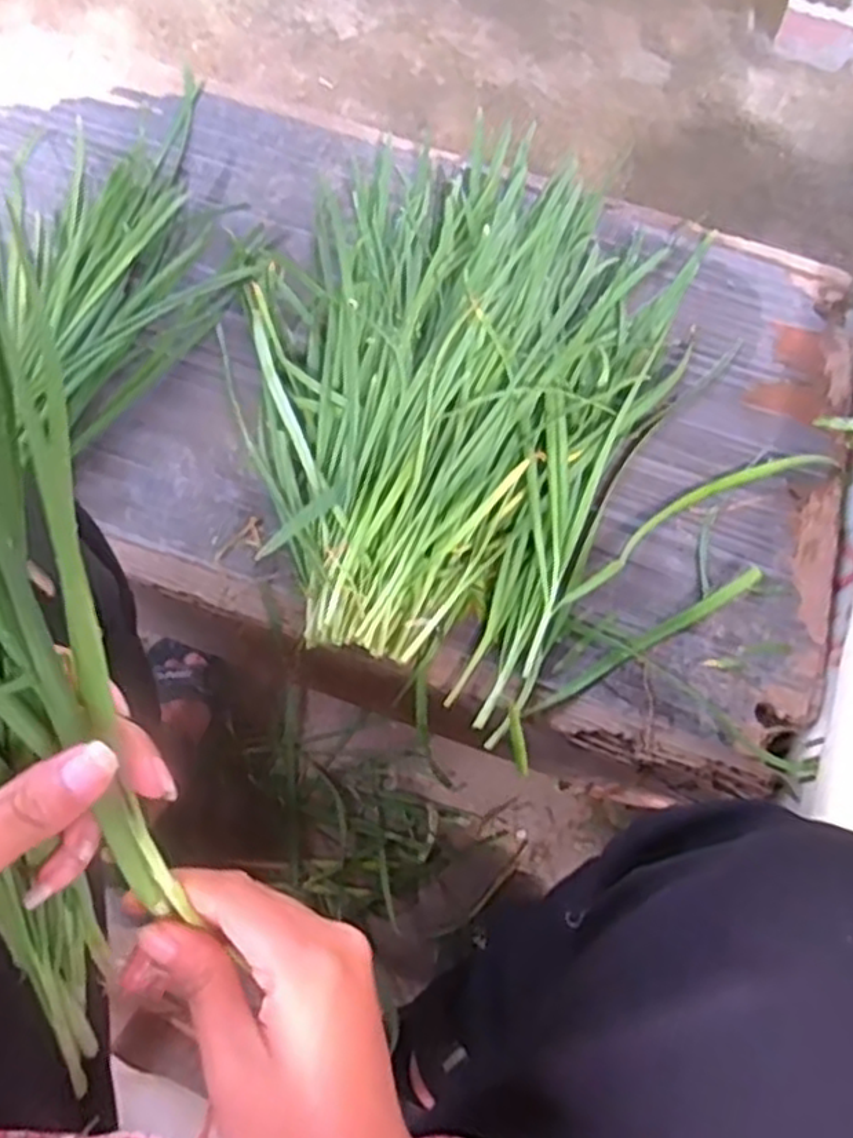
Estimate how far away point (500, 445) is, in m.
0.529
